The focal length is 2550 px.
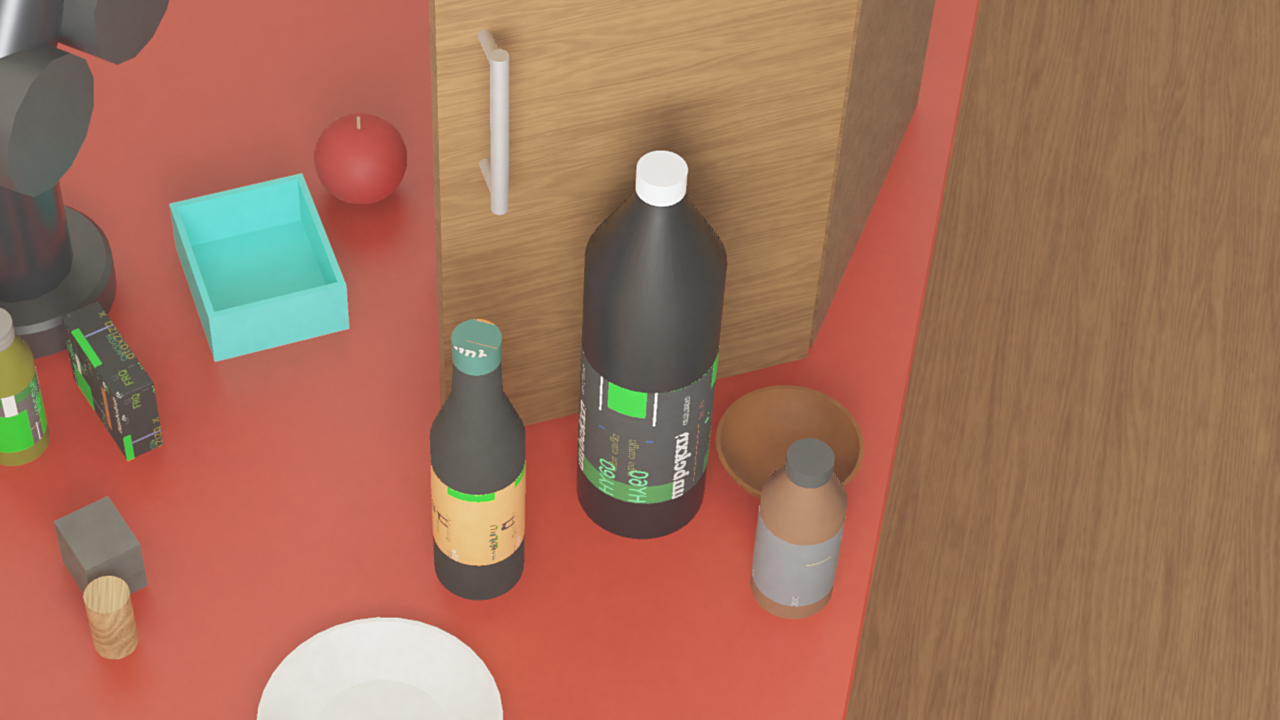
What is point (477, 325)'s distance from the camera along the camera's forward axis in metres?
1.528

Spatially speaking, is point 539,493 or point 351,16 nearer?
point 539,493

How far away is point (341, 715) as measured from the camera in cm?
161.3

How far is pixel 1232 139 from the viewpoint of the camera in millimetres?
3150

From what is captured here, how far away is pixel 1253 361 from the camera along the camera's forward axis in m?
2.917

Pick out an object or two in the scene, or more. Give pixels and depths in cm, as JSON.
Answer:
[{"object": "bottle", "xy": [478, 472], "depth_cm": 157.3}, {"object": "bowl", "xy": [780, 423], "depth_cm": 177.5}]

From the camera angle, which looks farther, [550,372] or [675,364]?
[550,372]

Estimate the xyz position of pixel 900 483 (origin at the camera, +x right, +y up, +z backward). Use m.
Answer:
(0.284, -0.135, -2.783)

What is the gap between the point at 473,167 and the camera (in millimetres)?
1559

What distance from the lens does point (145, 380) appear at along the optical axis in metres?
1.700

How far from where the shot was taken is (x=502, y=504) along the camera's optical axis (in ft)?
5.269

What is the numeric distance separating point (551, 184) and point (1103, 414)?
1.398 metres

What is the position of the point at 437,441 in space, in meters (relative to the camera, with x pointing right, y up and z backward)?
(-0.125, -0.050, -1.578)

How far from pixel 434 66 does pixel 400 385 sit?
1.181 ft

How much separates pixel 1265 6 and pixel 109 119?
1848 millimetres

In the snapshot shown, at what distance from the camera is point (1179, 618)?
2682 mm

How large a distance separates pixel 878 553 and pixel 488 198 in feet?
4.026

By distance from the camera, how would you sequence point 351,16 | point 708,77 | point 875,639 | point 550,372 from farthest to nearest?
point 875,639 → point 351,16 → point 550,372 → point 708,77
